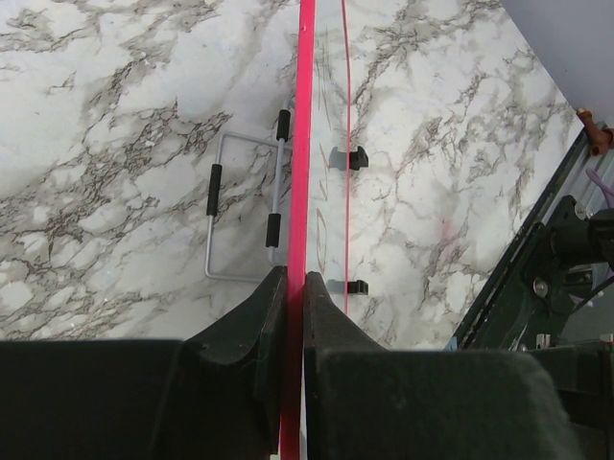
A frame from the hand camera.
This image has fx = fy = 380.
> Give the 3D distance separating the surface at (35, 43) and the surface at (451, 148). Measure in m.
0.495 meters.
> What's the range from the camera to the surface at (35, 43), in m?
0.336 meters.
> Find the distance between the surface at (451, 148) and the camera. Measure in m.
0.536 meters.
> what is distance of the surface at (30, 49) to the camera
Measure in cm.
33.3 centimeters.
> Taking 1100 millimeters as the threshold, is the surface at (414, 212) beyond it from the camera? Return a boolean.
False
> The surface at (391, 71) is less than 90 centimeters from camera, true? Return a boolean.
True
